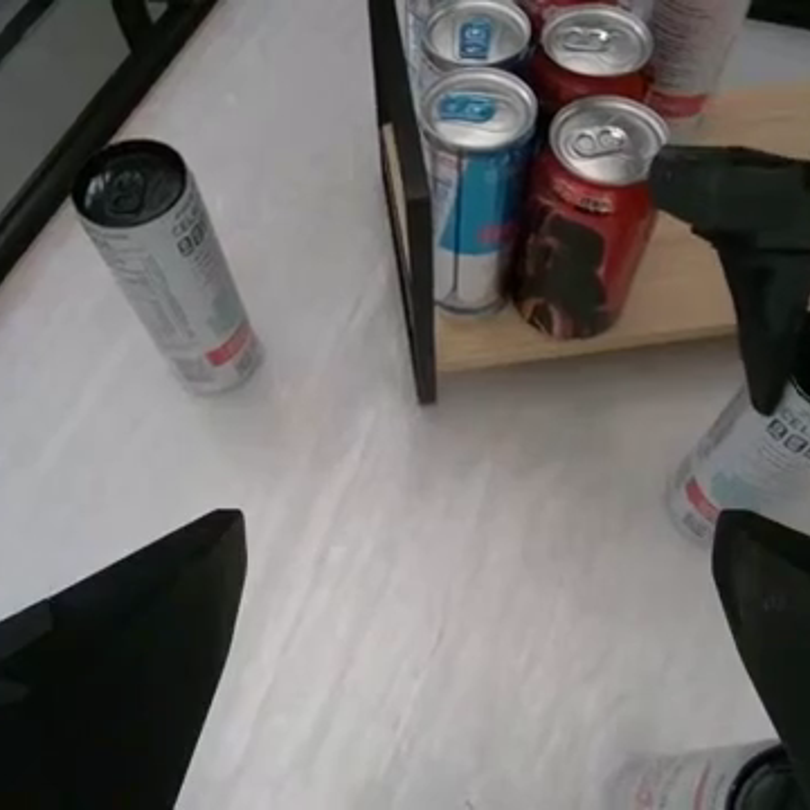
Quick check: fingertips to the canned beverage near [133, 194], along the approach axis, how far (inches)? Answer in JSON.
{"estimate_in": 9.7}
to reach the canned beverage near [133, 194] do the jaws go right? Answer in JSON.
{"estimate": false}
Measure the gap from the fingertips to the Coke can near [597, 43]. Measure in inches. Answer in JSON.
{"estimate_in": 12.7}
